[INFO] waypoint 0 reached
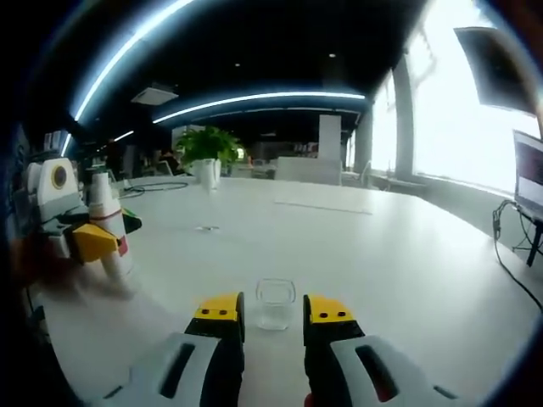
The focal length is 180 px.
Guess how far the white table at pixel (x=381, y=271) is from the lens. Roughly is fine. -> 7 inches.
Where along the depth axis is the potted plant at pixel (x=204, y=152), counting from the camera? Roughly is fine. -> 32 inches.
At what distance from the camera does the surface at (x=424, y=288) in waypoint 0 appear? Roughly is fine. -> 6 inches.
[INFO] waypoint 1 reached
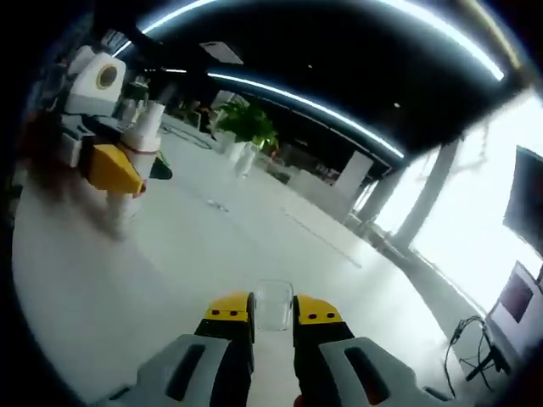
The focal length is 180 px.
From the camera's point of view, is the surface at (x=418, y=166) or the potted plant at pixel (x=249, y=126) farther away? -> The surface at (x=418, y=166).
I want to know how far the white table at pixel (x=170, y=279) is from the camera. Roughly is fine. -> 5 inches.
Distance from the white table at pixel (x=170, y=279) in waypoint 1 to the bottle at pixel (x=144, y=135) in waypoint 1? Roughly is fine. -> 4 inches.
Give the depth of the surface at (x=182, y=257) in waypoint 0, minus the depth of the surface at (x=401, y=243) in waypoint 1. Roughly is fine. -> -67 inches.
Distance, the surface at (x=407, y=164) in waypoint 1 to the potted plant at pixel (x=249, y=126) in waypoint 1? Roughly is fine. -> 166 inches.
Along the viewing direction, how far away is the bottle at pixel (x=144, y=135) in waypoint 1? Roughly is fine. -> 3 inches.
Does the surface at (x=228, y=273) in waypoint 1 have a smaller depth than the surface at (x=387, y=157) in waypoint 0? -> Yes.
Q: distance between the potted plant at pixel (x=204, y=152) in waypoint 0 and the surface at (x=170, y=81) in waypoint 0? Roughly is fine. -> 132 inches.
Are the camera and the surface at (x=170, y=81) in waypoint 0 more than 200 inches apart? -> No.
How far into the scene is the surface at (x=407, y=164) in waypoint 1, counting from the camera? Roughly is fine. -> 136 inches.
